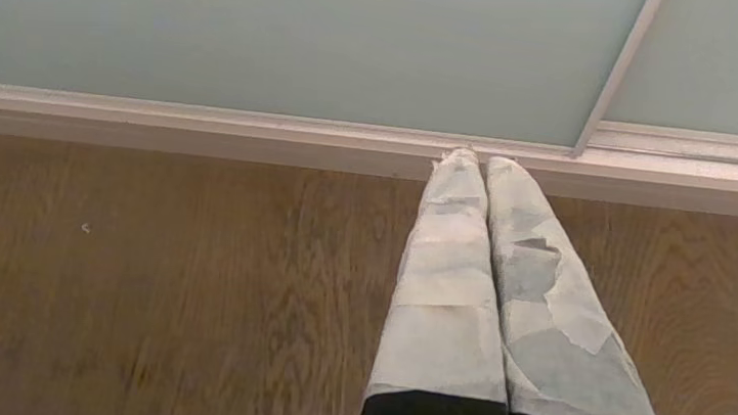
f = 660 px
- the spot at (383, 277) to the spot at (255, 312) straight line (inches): 5.7
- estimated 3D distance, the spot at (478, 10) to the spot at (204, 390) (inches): 18.3
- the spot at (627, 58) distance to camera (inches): 22.2
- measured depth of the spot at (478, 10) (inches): 21.6
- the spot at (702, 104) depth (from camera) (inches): 25.0
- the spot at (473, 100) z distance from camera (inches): 26.3
